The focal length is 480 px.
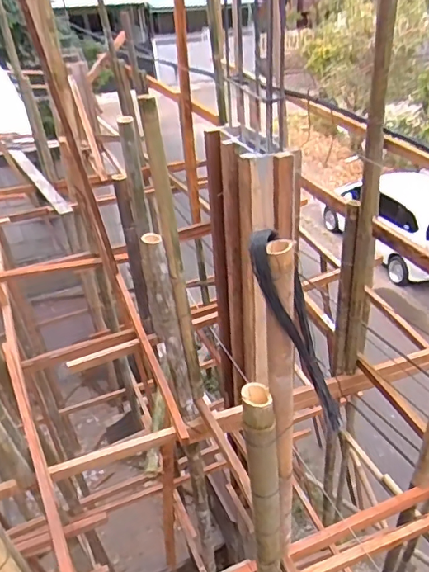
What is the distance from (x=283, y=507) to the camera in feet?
4.259

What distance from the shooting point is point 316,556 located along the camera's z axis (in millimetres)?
1563

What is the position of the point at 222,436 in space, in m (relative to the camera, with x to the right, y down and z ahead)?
(0.032, 0.617, 1.919)

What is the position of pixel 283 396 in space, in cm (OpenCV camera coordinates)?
(16.0, 25.6, 108.1)

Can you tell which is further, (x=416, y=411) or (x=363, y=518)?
(x=416, y=411)

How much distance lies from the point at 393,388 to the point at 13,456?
1.590 metres

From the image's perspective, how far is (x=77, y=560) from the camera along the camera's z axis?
2.385m

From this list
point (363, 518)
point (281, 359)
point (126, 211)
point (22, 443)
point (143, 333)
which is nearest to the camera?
point (281, 359)

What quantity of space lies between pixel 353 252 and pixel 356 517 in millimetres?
1019

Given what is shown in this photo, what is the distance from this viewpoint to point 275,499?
1.262 metres

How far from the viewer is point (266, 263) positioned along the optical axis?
35.66 inches

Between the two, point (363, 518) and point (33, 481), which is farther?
point (33, 481)

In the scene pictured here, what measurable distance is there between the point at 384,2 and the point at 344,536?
1675 mm

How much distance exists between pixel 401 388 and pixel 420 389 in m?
0.129

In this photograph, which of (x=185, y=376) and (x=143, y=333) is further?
(x=143, y=333)

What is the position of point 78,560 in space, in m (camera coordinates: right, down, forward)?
(-0.702, 1.417, 2.390)

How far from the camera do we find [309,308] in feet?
8.383

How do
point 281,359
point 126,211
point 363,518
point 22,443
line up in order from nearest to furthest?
point 281,359, point 363,518, point 22,443, point 126,211

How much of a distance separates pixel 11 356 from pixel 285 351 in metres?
1.890

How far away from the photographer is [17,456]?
1868 mm

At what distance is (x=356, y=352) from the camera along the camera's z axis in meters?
2.255

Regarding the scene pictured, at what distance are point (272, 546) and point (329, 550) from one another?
1.061 feet

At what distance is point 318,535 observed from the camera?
5.229ft
